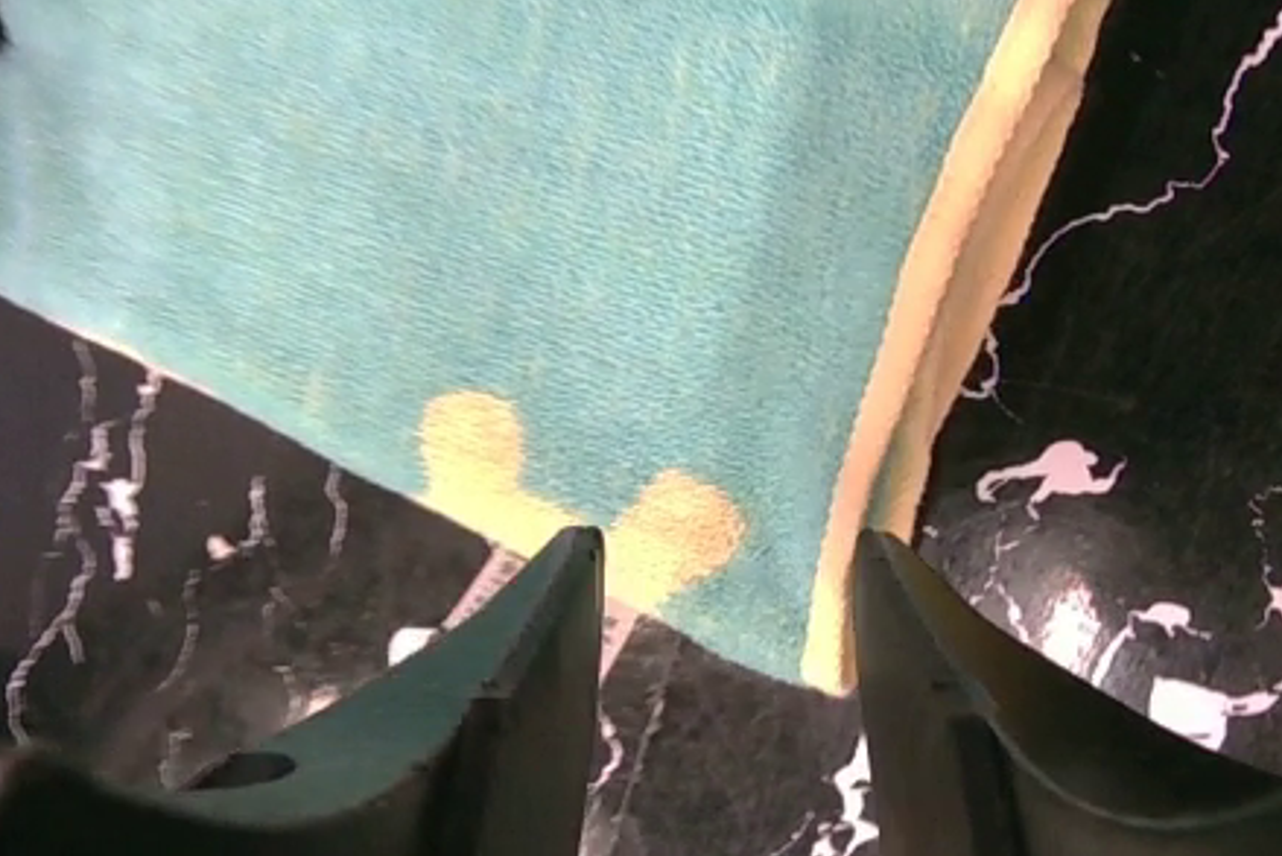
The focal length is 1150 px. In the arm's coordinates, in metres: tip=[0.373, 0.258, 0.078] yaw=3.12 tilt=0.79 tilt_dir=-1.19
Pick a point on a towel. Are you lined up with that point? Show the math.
Towel: at (567, 141)
Where the gripper would land if it went straight down: (827, 487)
Error right in the image ≈ -0.046 m
Error up in the image ≈ 0.058 m
Image right, in the arm's axes = (cos(yaw), sin(yaw)) = (cos(3.12), sin(3.12)) = (-1.000, 0.022)
Image up, in the arm's axes = (-sin(yaw), cos(yaw)) = (-0.022, -1.000)
Move = error right × image right + error up × image up = -0.046 × (-1.000, 0.022) + 0.058 × (-0.022, -1.000) = (0.045, -0.059) m
Target = tip + move = (0.373, 0.258) + (0.045, -0.059) = (0.418, 0.199) m
Length of the move = √(0.045² + (-0.059)²) = 0.074 m
Lined up (within 0.02 m)? 0.074 ≥ 0.02, so no
